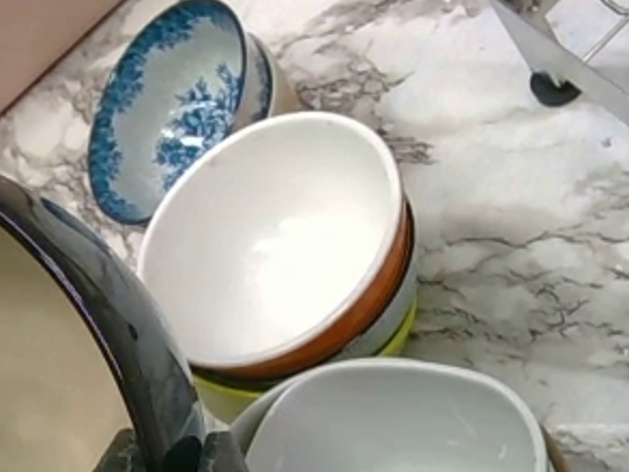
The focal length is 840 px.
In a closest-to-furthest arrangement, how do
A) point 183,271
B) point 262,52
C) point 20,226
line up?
point 20,226 < point 183,271 < point 262,52

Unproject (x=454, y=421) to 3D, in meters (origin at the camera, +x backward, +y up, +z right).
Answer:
(-0.271, -0.060, 0.044)

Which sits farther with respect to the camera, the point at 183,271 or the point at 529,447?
the point at 183,271

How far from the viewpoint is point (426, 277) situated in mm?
396

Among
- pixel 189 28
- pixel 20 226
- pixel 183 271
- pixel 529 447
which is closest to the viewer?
pixel 20 226

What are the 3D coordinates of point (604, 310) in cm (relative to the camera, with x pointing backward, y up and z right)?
(-34.4, -3.0, 11.3)

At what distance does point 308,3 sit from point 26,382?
38.8cm

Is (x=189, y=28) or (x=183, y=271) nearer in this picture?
(x=183, y=271)

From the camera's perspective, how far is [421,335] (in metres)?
0.384

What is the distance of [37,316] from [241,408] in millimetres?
161

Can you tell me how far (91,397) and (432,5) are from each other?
13.61 inches

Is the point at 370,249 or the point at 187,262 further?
the point at 187,262

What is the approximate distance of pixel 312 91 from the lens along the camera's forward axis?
491mm

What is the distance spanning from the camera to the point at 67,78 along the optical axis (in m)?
0.655

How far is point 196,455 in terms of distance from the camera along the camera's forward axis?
134 mm

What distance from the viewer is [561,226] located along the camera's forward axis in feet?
1.216

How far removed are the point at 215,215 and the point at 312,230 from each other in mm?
43

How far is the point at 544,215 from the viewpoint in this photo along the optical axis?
14.85 inches

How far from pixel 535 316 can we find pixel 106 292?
25.9 centimetres

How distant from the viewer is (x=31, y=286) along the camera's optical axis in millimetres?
174

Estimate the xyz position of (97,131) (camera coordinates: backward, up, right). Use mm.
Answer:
(-464, 57, -120)

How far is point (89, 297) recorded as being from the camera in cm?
12.5

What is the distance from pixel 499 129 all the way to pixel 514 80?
2.6cm
